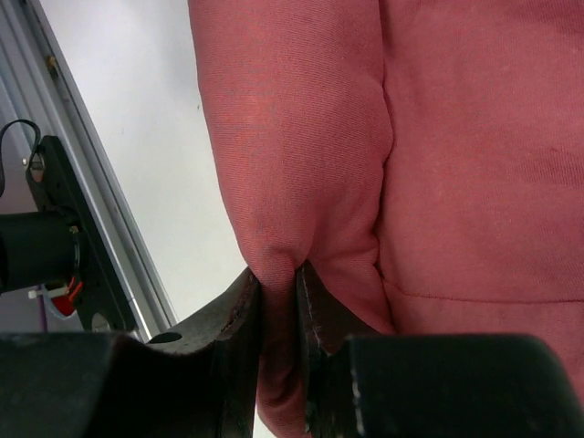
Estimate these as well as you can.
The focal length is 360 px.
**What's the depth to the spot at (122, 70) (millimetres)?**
269 mm

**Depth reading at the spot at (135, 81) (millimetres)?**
262 mm

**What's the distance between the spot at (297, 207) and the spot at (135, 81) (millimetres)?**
206 mm

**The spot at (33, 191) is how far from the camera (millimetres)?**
359 mm

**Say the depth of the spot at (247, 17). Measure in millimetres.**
125 mm

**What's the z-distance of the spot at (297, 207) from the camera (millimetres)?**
123 mm

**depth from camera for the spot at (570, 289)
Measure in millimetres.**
122 mm

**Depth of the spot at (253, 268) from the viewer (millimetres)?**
121 mm

